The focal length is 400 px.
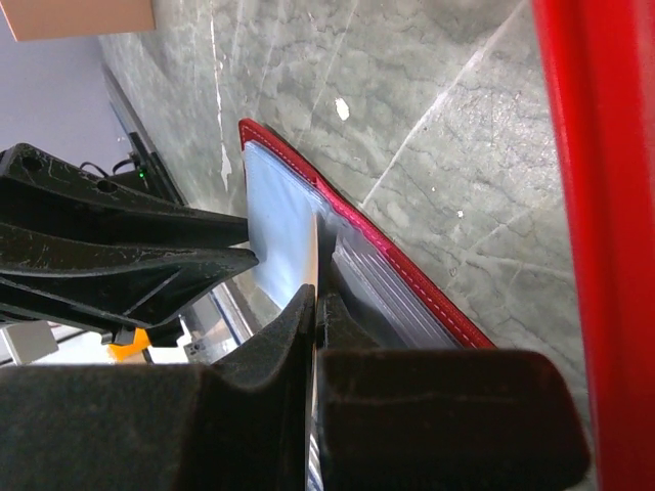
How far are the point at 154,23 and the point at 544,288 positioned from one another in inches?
12.81

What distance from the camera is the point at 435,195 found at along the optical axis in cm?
11.0

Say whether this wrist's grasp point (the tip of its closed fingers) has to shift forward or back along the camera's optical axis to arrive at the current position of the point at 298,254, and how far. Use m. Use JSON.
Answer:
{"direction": "forward", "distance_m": 0.034}

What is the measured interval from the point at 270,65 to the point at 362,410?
0.531ft

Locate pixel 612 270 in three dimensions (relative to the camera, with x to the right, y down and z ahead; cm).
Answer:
(5.1, 0.5, 7.3)

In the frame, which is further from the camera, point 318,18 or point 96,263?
point 96,263

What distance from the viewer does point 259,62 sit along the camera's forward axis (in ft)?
0.57

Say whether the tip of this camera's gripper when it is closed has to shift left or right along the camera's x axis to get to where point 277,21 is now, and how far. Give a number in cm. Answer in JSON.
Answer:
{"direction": "left", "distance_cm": 1.8}

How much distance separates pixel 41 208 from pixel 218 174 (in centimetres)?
11.2

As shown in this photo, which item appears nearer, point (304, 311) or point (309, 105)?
point (304, 311)

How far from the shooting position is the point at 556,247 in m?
0.09

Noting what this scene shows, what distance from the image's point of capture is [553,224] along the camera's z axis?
8.3 cm

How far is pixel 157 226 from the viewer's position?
21.2cm

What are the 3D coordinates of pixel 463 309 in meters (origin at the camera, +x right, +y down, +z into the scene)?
(0.037, 0.019, 0.115)

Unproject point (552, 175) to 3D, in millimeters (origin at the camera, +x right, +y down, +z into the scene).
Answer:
(44, -13, 80)

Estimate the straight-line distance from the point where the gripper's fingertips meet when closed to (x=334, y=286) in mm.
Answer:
13

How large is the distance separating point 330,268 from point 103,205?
0.12m

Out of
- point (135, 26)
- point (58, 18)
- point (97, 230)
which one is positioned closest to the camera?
point (97, 230)

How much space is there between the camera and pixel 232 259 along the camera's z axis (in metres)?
0.21

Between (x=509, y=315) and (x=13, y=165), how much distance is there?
218mm

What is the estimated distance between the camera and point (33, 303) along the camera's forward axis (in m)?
0.20

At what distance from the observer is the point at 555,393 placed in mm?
33

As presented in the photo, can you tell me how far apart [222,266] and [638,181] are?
18.7 centimetres

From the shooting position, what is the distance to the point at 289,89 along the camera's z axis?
0.16 m

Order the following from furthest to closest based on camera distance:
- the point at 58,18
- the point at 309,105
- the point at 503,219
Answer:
the point at 58,18 > the point at 309,105 > the point at 503,219

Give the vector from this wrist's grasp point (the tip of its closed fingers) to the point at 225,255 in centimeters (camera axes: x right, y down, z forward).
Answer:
(-5.3, -1.0, 5.8)

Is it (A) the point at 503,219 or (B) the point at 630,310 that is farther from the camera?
(A) the point at 503,219
